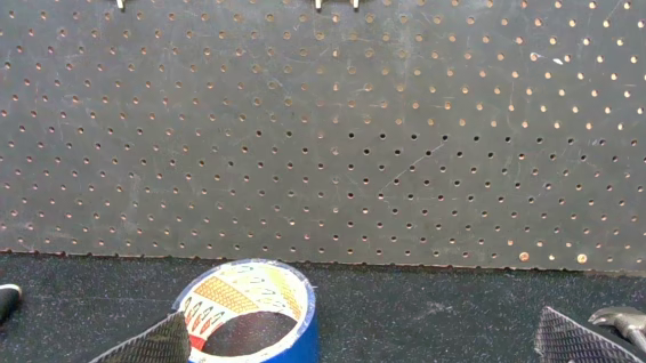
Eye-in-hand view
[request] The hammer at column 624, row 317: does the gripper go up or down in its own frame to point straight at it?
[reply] down
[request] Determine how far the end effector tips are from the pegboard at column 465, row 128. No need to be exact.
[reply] 23 cm
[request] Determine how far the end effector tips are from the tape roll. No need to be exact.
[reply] 21 cm
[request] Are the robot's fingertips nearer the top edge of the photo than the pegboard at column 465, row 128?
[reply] no
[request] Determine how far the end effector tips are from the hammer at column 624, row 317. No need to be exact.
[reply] 25 cm
